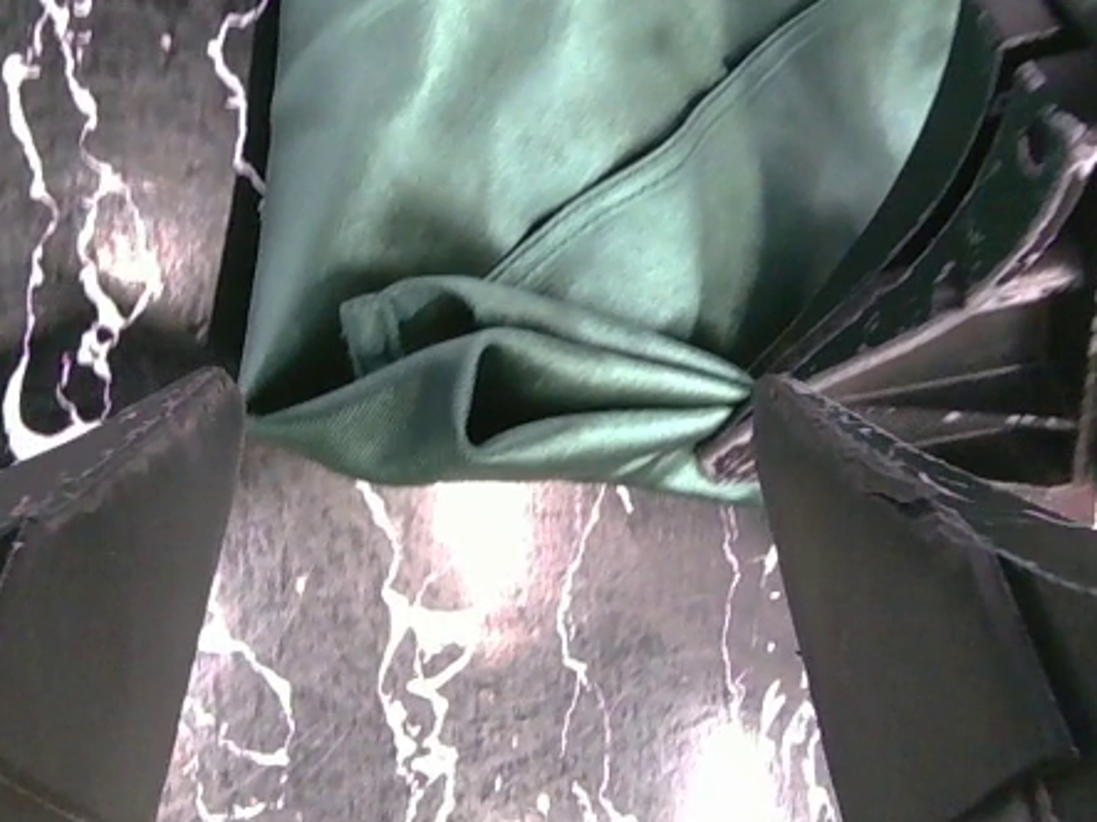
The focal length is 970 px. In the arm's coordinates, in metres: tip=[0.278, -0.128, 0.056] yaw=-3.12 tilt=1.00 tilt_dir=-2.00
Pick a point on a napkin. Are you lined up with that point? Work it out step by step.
Napkin: pixel (588, 45)
Going straight down, the gripper lands at: (426, 382)
Offset right in the image ≈ 0.053 m
Offset up in the image ≈ 0.070 m
Image right, in the arm's axes = (cos(yaw), sin(yaw)) = (cos(-3.12), sin(-3.12)) = (-1.000, -0.022)
Image up, in the arm's axes = (-sin(yaw), cos(yaw)) = (0.022, -1.000)
Move = offset right × image right + offset up × image up = 0.053 × (-1.000, -0.022) + 0.070 × (0.022, -1.000) = (-0.051, -0.071) m
Goal = tip + move = (0.278, -0.128) + (-0.051, -0.071) = (0.227, -0.199) m
Distance to move = √((-0.051)² + (-0.071)²) = 0.087 m
Lined up (within 0.02 m)? 0.087 ≥ 0.02, so no
